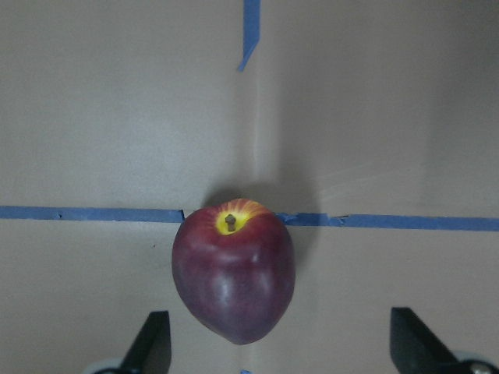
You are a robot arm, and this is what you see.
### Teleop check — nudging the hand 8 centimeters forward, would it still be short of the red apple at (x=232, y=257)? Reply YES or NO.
NO

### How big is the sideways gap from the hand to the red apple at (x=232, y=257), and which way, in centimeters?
2 centimeters left

